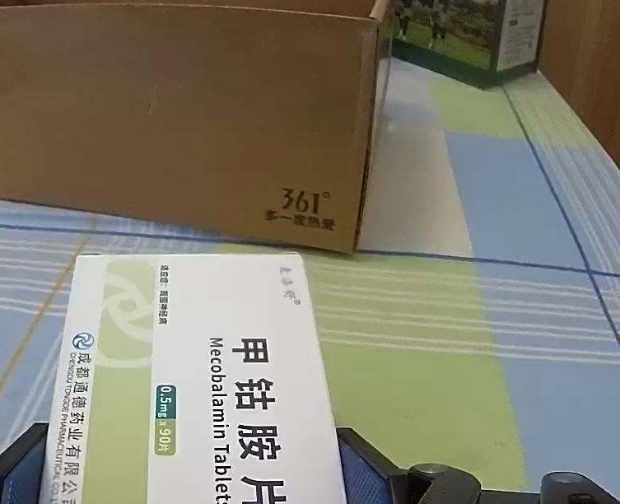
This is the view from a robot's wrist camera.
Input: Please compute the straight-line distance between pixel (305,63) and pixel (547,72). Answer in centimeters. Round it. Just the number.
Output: 57
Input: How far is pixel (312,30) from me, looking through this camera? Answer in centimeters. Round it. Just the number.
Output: 26
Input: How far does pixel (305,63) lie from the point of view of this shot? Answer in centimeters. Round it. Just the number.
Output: 27
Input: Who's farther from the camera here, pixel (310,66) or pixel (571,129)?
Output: pixel (571,129)
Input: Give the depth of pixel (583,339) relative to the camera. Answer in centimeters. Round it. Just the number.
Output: 29
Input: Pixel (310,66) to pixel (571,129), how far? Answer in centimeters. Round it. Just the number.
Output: 34
